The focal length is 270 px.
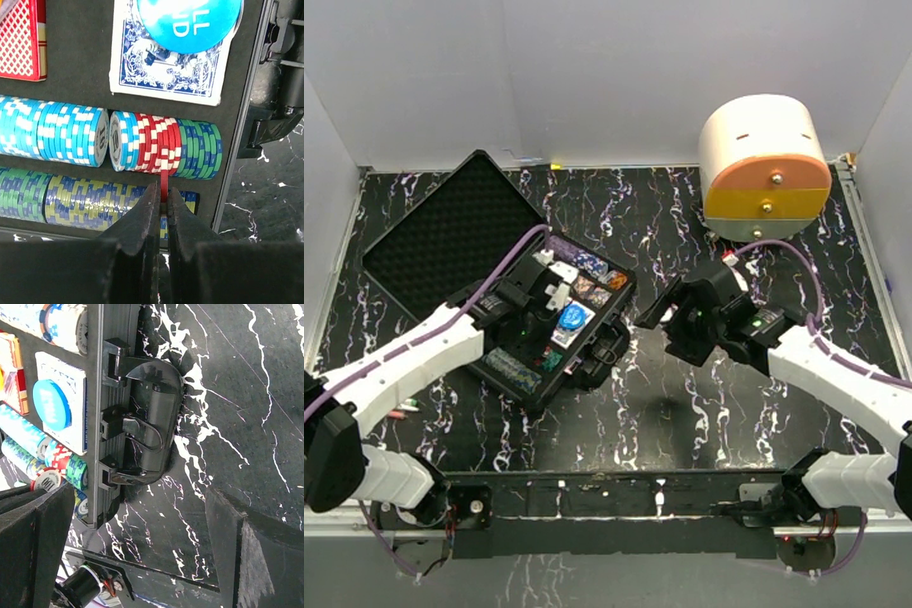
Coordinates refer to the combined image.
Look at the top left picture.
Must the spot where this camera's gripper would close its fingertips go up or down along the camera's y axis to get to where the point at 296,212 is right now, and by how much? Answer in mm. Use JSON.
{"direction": "down", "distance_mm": 37}

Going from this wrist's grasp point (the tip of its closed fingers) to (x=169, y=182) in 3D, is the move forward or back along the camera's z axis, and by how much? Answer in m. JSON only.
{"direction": "forward", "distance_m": 0.040}

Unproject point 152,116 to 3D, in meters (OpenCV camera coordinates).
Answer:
(0.001, -0.022, 0.173)

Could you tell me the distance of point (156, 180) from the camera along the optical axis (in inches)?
7.46

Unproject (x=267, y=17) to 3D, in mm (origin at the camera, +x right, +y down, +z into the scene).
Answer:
(64, -74, 146)

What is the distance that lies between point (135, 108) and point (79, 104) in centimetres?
3.6

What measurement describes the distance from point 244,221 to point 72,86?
19.3 centimetres

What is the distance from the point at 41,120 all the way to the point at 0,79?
0.040 meters

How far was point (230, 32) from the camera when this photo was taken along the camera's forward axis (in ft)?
0.463

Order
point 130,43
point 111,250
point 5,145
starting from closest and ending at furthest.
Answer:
point 111,250
point 130,43
point 5,145

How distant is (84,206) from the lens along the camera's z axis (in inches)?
7.32

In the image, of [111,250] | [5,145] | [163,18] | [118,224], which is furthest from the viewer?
[5,145]

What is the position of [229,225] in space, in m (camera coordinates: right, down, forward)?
(0.074, 0.071, 0.258)

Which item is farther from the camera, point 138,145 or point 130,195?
point 130,195

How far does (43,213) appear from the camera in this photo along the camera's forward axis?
0.622 feet

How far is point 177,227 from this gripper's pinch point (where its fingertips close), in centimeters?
6.6

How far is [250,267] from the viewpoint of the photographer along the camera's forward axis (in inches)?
1.20

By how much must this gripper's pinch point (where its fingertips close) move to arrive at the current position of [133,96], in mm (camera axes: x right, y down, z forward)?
(-18, -53, 20)

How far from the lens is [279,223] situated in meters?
0.253

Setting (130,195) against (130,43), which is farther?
(130,195)

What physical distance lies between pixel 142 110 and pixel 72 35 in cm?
5.9

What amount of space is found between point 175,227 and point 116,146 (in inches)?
3.96

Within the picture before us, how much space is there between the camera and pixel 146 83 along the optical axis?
0.159 meters

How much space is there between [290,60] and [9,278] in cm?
20.0

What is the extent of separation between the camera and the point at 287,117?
0.618ft

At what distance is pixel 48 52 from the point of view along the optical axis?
166 millimetres
